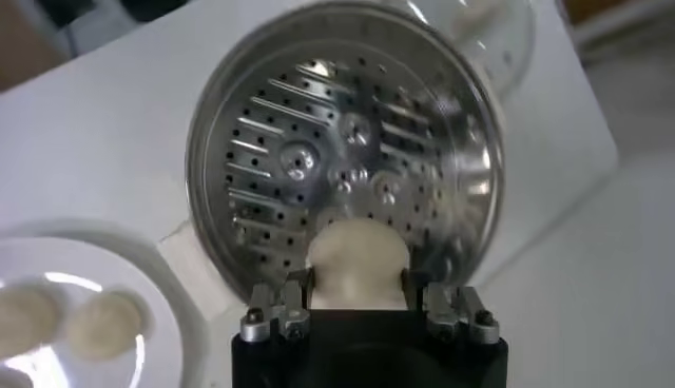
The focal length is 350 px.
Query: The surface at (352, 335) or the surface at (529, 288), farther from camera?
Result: The surface at (529, 288).
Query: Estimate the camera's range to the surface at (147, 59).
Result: 0.443 m.
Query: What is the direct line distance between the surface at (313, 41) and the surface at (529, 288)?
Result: 0.503 m.
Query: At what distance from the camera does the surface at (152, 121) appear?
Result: 0.446 m.
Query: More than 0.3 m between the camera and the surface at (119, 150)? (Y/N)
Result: Y.
